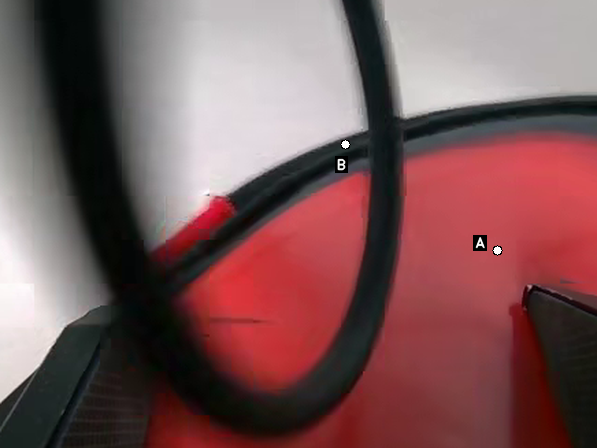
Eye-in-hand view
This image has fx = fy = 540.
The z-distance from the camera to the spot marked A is 4 inches.
